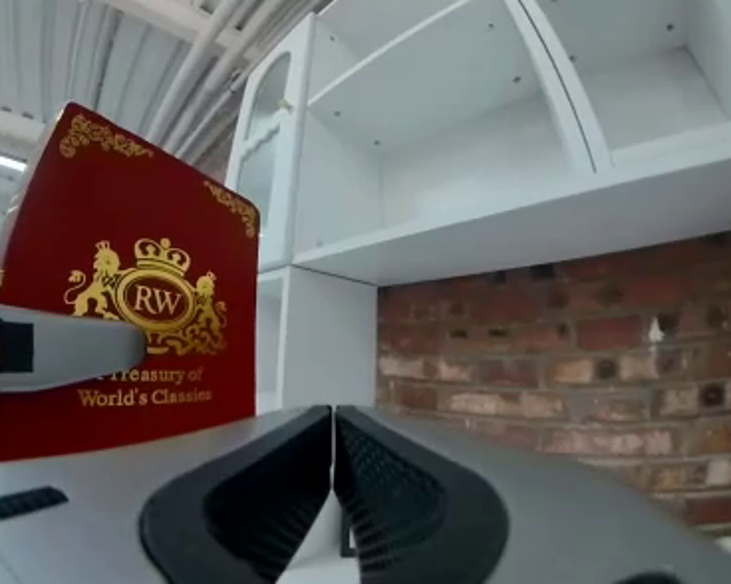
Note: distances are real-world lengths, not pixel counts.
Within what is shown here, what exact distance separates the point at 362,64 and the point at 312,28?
296mm

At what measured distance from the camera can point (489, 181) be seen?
513 mm

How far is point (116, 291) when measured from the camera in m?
0.12

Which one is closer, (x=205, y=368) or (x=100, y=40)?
(x=205, y=368)

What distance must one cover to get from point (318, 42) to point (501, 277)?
0.66 m

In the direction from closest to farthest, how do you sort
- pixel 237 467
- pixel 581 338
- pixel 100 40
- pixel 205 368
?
1. pixel 237 467
2. pixel 205 368
3. pixel 581 338
4. pixel 100 40

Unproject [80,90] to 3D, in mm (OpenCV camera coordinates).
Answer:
(-2270, -1589, 1450)

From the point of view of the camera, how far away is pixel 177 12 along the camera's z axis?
40.41 inches

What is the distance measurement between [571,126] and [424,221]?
0.562ft

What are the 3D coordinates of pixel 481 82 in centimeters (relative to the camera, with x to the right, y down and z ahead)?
(21.3, -35.9, 44.1)

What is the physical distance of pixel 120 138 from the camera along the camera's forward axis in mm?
124

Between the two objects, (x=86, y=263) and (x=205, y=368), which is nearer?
(x=86, y=263)

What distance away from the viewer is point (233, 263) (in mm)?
200

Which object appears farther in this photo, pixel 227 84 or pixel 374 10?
pixel 227 84

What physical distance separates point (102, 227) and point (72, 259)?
23mm

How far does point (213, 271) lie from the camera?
183 mm

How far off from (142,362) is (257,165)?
1.837 ft

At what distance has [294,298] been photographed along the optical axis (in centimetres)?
45.5

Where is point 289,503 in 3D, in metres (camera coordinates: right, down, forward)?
(-0.022, 0.066, 0.082)

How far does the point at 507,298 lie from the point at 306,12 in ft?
4.59

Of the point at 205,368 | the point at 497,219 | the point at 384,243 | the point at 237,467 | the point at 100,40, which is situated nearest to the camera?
the point at 237,467

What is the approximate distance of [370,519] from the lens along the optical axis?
86 mm

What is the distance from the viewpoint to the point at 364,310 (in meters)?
0.58
